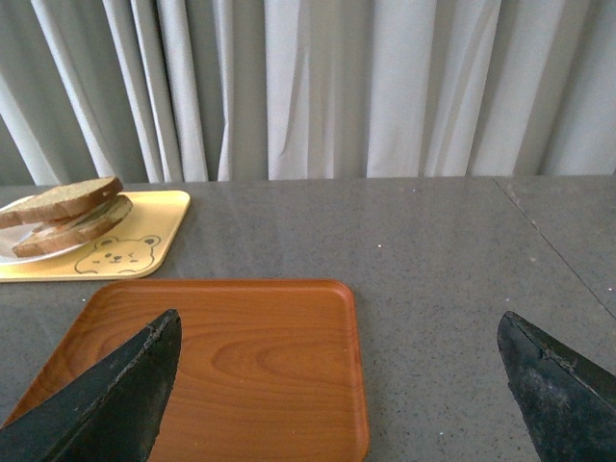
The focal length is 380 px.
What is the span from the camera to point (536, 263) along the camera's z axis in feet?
1.641

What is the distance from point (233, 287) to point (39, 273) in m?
0.263

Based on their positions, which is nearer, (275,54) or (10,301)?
(10,301)

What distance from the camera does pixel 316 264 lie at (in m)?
0.505

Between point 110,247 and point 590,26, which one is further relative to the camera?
point 590,26

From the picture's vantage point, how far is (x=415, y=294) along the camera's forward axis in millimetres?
455

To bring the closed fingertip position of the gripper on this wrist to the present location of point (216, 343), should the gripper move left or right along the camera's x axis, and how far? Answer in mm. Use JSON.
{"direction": "left", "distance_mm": 103}

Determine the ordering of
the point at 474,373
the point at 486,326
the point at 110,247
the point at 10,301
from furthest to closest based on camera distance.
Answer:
the point at 110,247 > the point at 10,301 > the point at 486,326 > the point at 474,373

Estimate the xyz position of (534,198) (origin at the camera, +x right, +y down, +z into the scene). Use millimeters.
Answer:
(384, -63, 645)

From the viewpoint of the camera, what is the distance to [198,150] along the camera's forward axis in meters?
0.684

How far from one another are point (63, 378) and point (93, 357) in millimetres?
31

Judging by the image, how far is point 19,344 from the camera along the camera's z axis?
0.404m

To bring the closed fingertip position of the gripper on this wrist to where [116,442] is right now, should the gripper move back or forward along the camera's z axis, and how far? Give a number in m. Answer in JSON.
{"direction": "back", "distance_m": 0.029}

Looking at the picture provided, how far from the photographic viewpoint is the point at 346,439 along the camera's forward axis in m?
0.311

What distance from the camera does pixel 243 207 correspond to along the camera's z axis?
63.3 centimetres

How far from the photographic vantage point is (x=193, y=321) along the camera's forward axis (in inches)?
16.59

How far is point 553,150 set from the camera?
710mm

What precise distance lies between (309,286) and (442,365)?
6.70 inches

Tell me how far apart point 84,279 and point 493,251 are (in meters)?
0.542

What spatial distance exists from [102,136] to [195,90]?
19.4 cm

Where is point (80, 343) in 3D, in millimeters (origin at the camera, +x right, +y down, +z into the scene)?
(-240, 113, 399)

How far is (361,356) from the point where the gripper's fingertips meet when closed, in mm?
295

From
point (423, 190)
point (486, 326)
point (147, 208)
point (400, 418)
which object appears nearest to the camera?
point (400, 418)

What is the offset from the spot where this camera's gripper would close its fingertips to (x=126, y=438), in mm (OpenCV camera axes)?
(-44, 18, -25)

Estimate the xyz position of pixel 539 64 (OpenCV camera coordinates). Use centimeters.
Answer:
(35.5, -26.3, 58.4)

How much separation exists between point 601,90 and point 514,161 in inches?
6.35

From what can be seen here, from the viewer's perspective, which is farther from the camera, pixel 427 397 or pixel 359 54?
pixel 359 54
